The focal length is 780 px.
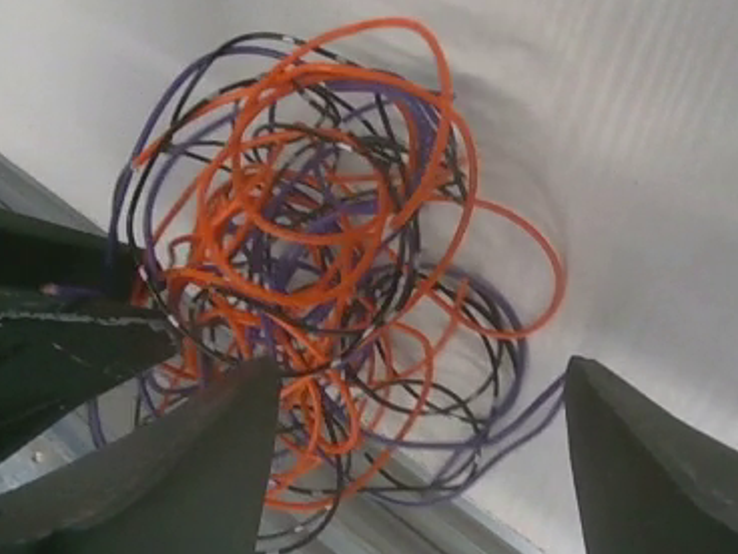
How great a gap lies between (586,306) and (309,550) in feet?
0.453

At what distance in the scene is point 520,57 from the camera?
20.1 centimetres

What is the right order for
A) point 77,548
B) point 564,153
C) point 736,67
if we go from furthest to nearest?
point 564,153, point 736,67, point 77,548

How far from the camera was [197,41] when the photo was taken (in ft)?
0.891

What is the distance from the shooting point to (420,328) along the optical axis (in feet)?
0.751

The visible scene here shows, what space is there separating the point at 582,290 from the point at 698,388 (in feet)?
0.123

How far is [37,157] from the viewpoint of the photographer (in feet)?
1.118

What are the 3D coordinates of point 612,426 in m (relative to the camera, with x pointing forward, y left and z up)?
(0.111, -0.036, -0.022)

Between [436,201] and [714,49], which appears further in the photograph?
[436,201]

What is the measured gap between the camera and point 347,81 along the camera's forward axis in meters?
0.197

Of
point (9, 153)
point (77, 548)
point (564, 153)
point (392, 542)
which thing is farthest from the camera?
point (9, 153)

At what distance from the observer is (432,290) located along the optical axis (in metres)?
0.219

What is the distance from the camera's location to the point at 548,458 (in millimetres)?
212

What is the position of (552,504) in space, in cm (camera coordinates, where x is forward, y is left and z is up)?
(21.3, -5.2, -6.3)

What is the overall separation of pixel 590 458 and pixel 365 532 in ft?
0.486

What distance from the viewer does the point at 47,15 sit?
321 mm

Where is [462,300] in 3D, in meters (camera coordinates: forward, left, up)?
(0.215, -0.026, -0.006)

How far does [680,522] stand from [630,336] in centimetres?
11.8

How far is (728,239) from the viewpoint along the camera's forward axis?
0.578 feet

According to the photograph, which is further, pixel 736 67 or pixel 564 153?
pixel 564 153

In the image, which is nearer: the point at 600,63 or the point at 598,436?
the point at 598,436

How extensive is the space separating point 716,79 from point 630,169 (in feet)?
0.093

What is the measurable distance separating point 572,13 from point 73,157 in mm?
216
